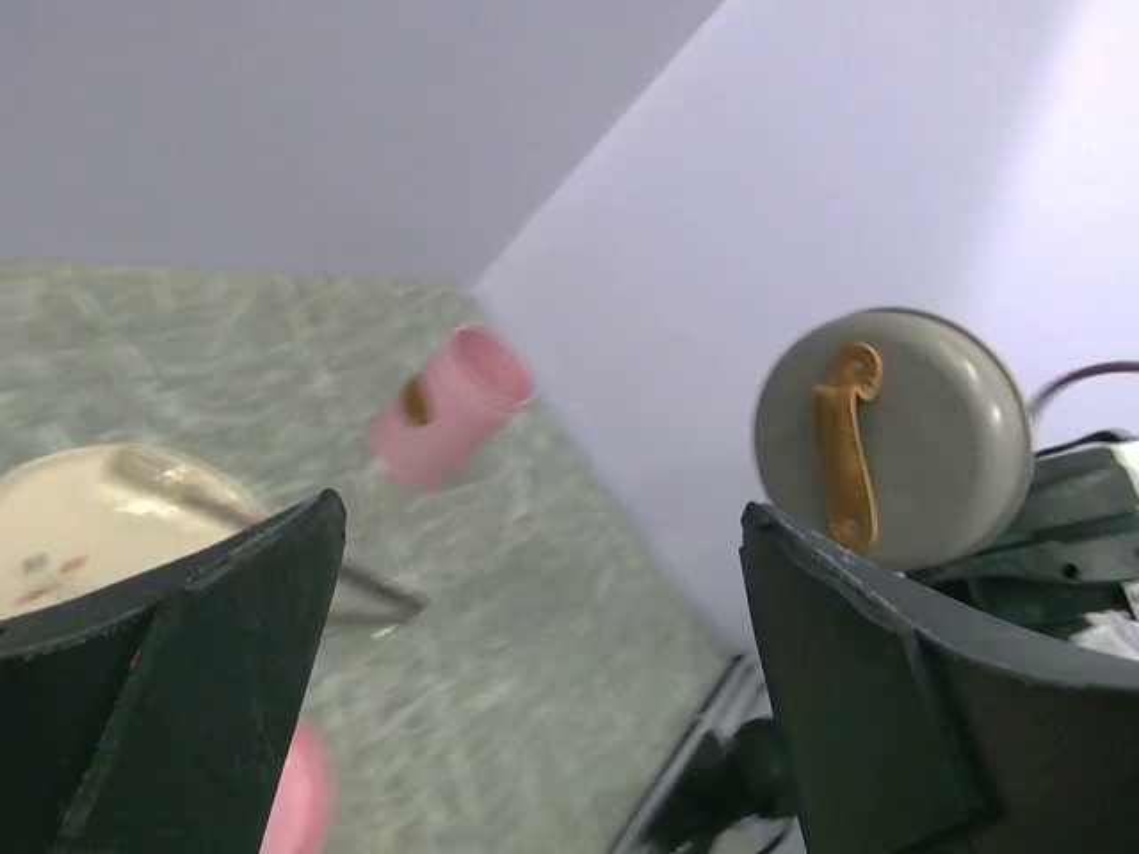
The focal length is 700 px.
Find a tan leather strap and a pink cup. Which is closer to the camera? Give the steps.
Tan leather strap: at (851, 383), depth ≈ 26.9 cm
Pink cup: at (472, 386), depth ≈ 66.9 cm
Depths: 26.9 < 66.9
Answer: tan leather strap
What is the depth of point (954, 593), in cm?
31.5
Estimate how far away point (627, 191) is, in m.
1.001
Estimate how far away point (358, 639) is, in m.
0.590
